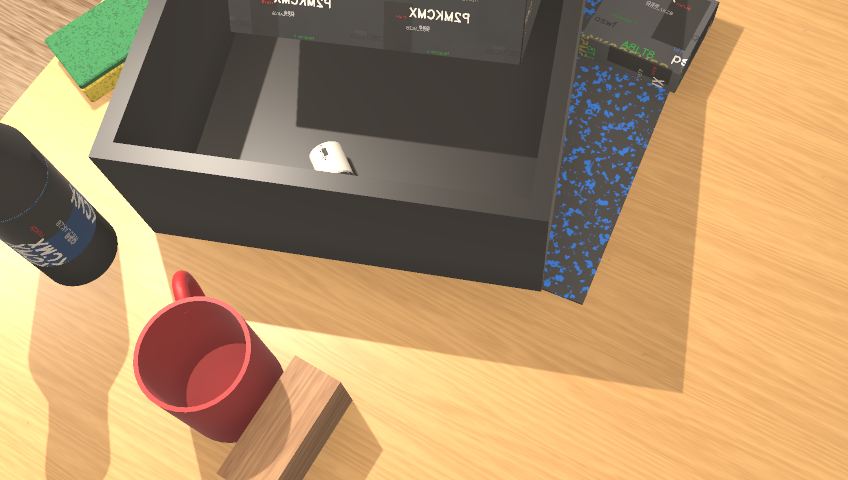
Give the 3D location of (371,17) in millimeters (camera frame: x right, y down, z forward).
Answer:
(-36, -154, 610)

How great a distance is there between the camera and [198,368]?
632 millimetres

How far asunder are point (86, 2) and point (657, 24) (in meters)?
1.491

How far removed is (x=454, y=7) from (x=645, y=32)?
0.177 meters

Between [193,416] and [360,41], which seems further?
[360,41]

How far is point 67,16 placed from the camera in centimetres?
183.0

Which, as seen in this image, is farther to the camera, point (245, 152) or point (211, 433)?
point (245, 152)

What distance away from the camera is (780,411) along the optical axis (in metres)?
0.590

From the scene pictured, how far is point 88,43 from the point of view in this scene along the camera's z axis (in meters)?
0.730

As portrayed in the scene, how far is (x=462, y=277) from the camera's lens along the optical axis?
0.643 m

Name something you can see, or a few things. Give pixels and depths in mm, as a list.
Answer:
- box (648,37): 684 mm
- sponge (98,44): 728 mm

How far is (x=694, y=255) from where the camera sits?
0.639 m

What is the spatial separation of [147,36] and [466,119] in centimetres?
24.5

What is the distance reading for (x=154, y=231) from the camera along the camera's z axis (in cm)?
68.1

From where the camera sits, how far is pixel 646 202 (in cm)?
65.9

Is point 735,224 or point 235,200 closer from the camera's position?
point 235,200

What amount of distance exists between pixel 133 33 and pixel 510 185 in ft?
1.107

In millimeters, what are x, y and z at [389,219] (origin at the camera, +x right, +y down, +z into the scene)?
(-22, -13, 572)
